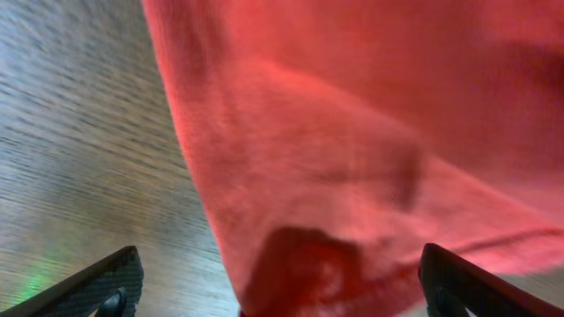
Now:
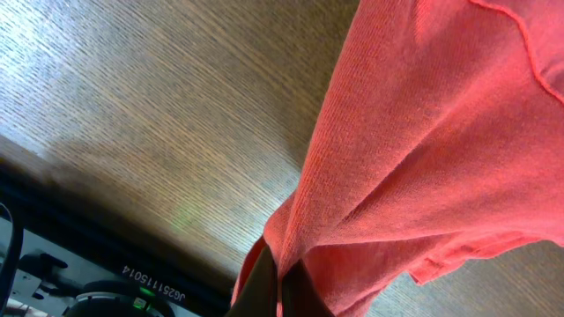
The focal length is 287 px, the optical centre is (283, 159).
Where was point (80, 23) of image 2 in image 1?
out of view
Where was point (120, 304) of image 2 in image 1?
moved
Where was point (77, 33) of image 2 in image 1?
out of view
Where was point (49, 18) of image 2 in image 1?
out of view
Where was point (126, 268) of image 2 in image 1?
moved
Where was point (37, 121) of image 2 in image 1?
out of view
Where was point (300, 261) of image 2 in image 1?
on the gripper
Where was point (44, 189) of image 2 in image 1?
out of view
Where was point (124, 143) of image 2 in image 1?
out of view
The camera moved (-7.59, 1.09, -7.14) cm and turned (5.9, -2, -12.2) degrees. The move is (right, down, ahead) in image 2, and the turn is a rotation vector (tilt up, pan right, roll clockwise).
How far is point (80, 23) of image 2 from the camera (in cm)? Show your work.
In image 1: out of view, so can't triangulate
Depth by eye ≈ 13.1 cm
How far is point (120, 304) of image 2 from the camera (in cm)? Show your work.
In image 1: it moved, so can't triangulate
Depth by eye ≈ 16.5 cm
